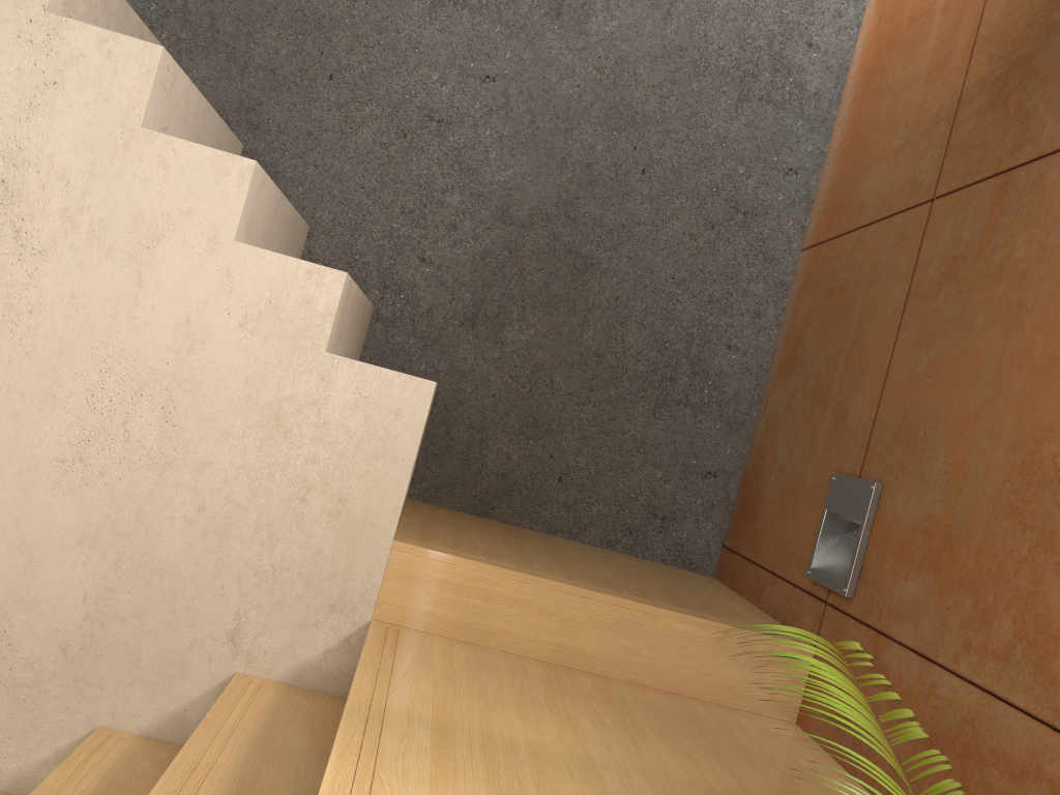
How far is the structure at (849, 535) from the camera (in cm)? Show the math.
Edges: (859, 478), (830, 589)
Physical size ≈ 26.5 cm
Size in pixels = sqrt((859 - 830)^2 + (589 - 478)^2) = 115 px
Focal length ≈ 920 px
Depth = focal length * physical size / size in pixels = 920 * 26.5 / 115 = 212.0 cm
